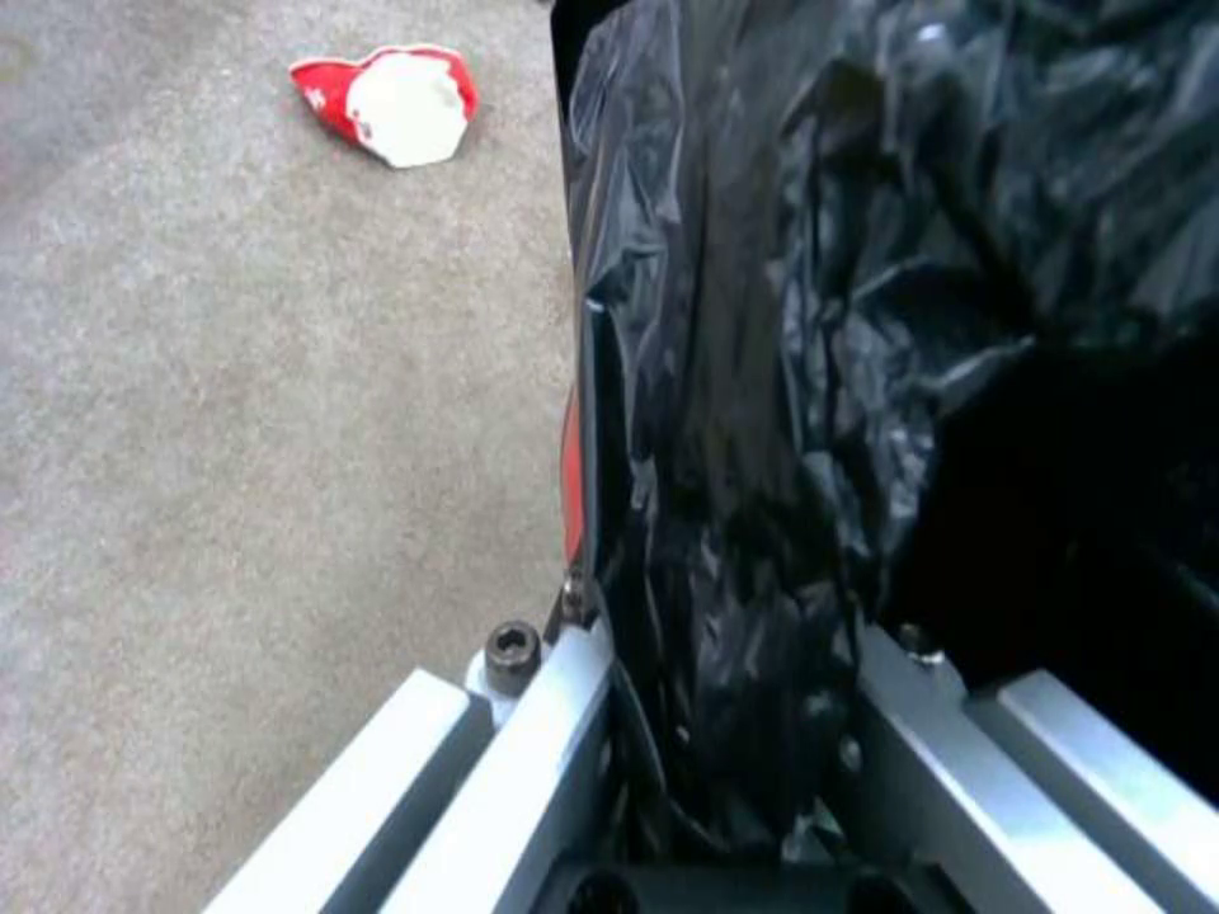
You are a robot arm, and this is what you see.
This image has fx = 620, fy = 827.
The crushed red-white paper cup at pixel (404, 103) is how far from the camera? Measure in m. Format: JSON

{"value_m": 0.562}

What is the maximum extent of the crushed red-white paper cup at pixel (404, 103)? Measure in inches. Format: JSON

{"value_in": 5.7}

